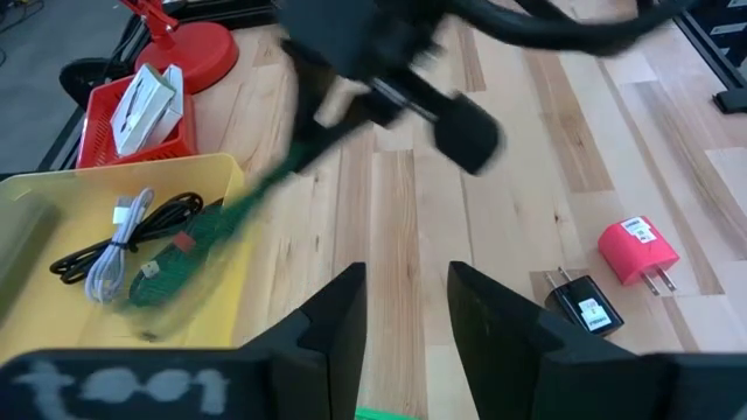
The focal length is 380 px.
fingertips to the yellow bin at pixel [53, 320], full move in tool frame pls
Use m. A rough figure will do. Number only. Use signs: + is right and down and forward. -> [-0.31, 0.16, 0.20]
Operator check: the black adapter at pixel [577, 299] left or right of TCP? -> right
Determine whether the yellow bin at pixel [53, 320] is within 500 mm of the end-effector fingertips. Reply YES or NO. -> YES
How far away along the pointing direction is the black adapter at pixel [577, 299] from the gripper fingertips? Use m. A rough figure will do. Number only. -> 0.13
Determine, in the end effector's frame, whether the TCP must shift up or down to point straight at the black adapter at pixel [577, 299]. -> down
